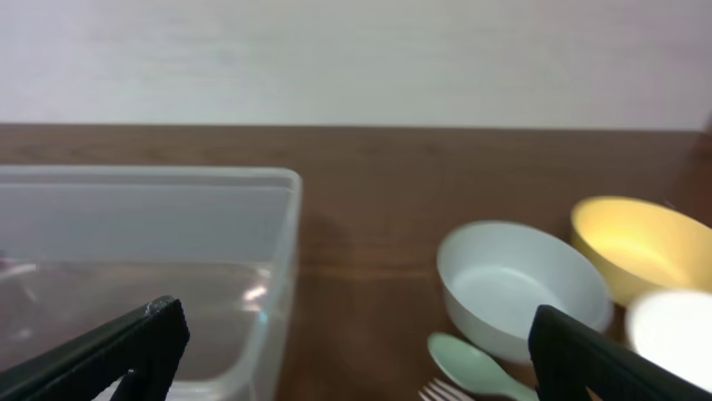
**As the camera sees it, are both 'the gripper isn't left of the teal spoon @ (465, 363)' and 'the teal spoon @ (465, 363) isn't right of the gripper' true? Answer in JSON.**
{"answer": "no"}

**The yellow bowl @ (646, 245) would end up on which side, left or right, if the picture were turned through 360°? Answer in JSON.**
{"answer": "right"}

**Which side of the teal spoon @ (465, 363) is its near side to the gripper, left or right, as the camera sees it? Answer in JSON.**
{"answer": "left"}

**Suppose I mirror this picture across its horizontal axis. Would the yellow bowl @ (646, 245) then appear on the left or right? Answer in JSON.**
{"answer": "right"}

